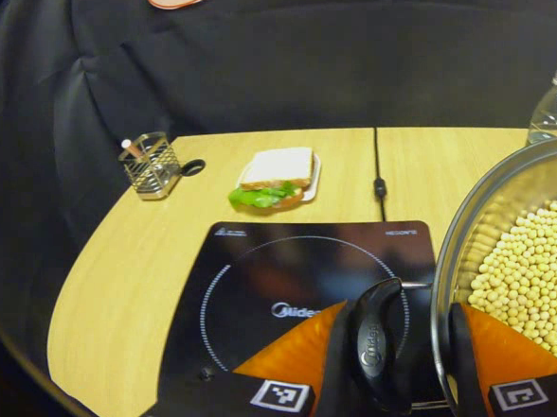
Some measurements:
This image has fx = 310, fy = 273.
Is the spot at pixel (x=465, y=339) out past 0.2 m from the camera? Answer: no
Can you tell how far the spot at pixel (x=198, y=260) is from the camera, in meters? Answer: 0.363 m
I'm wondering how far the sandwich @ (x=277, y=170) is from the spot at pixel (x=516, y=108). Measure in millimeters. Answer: 575 mm
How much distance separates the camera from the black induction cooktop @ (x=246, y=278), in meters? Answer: 0.327 m
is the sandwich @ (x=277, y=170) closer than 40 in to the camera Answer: yes
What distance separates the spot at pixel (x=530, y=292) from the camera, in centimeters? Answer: 14.2 cm
